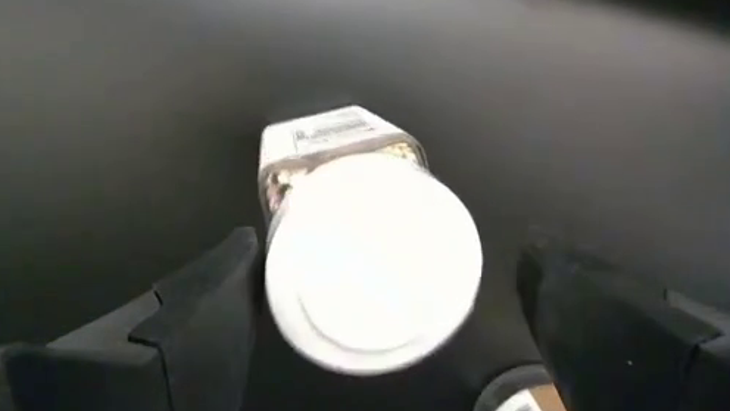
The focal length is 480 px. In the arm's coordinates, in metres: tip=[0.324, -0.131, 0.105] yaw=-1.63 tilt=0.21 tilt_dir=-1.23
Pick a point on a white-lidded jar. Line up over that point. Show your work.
White-lidded jar: at (373, 262)
Spot straight below the gripper: (388, 252)
Offset right in the image: about -0.008 m
Offset up in the image: about 0.007 m, ignoring height (the point only appears below the landing spot because of the viewpoint)
Image right, in the arm's axes = (cos(yaw), sin(yaw)) = (cos(-1.63), sin(-1.63)) = (-0.059, -0.998)
Image up, in the arm's axes = (-sin(yaw), cos(yaw)) = (0.998, -0.059)
Move = offset right * image right + offset up * image up = -0.008 * (-0.059, -0.998) + 0.007 * (0.998, -0.059) = (0.007, 0.008) m
Target = tip + move = (0.324, -0.131) + (0.007, 0.008) = (0.331, -0.123) m
Distance to move = sqrt(0.007^2 + 0.008^2) = 0.011 m
Lined up already (within 0.02 m)? 0.011 < 0.02, so yes
